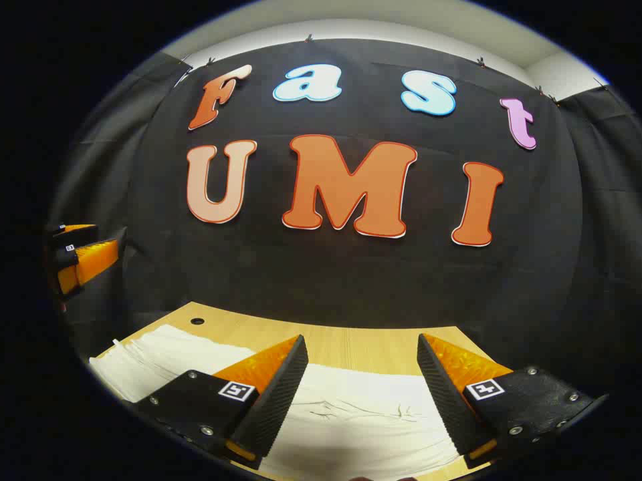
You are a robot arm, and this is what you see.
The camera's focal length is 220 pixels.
The tabletop at (358, 344) has a depth from the camera of 58 cm.
Measured from the camera, the point at (499, 324) is 57 cm away.
The point at (378, 128) appears at a camera distance of 55 cm.
In terms of distance to the camera, between the point at (400, 366) and the point at (293, 114) the larger belongs to the point at (293, 114).
The tabletop at (358, 344) and the point at (378, 128) are 75 cm apart.
The point at (526, 319) appears at a camera distance of 54 cm.
